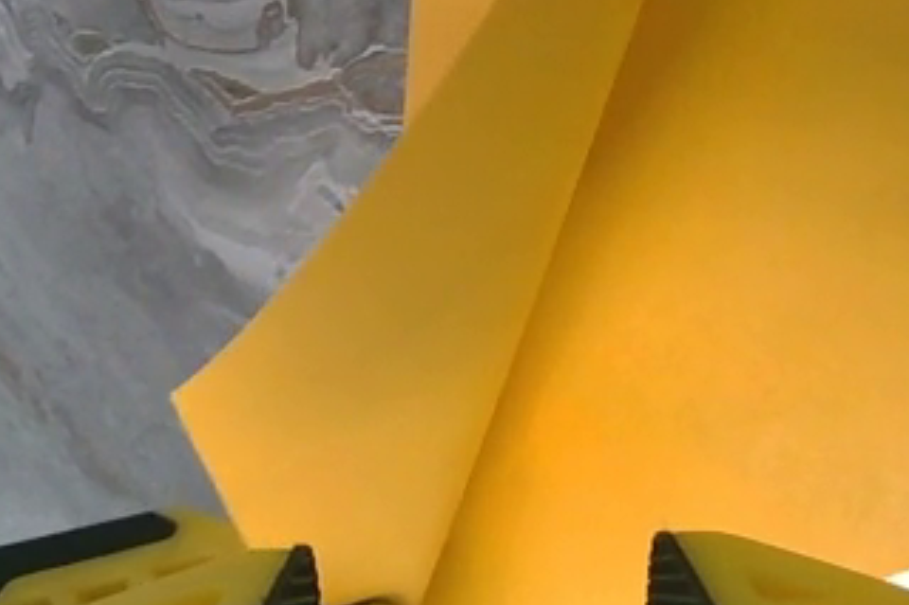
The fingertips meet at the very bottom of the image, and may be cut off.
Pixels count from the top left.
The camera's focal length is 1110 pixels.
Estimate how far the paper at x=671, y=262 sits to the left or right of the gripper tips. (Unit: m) 0.026 metres to the right.
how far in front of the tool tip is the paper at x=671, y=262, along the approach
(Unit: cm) Something like 6.0 centimetres.
